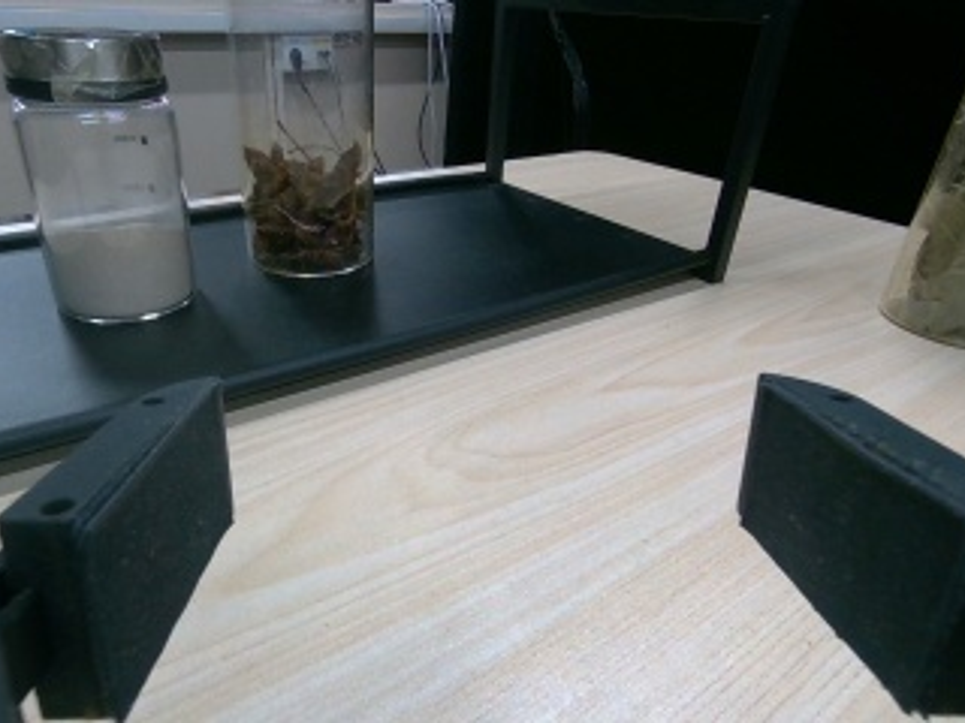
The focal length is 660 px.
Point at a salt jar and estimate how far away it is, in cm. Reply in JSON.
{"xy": [94, 118], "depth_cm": 23.0}
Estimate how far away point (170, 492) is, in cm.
7.9
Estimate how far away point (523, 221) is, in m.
0.417
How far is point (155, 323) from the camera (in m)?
0.271
